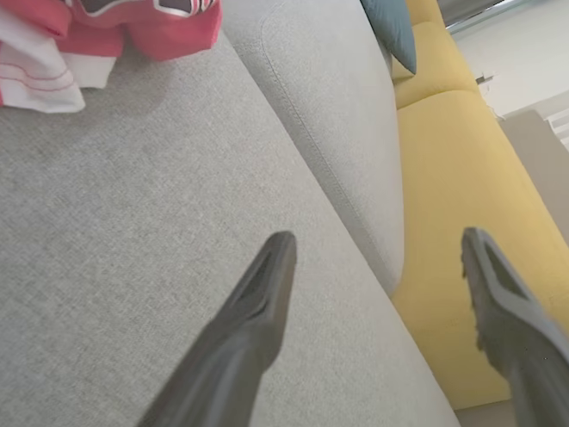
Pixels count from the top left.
Operator: Give me the range from the camera to the yellow cushion at (472, 205). Report lengths in inches.
Robot: 37.5 in
Operator: Along the viewing direction, how far away is the grey seat at (40, 264), in inches?
Robot: 7.1 in
Operator: I need to know which of the point at (252, 229) and the point at (115, 339) is farther from the camera.
Robot: The point at (252, 229)
Operator: What is the distance between the camera and the point at (252, 336), in inches?
Robot: 3.1 in
Operator: what is distance between the yellow cushion at (472, 205) and the grey seat at (40, 264)
Report lengths in inches.
Robot: 37.2 in
Operator: Depth estimate for the point at (388, 141), please. Report lengths in inches.
Robot: 41.0 in
Operator: Relative to the camera, is the point at (71, 212) nearer than the point at (180, 108)? Return a boolean.
Robot: True
Operator: i need the depth for the point at (395, 411)
Report lengths in inches.
Robot: 16.0 in
